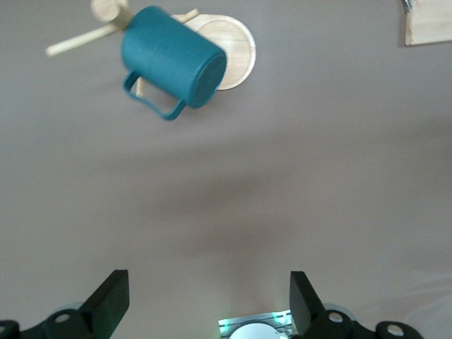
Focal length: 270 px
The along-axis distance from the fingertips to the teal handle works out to 19.4 cm.
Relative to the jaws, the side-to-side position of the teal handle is 11.3 cm to the left.
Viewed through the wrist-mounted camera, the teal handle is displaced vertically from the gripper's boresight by 16.3 cm up.
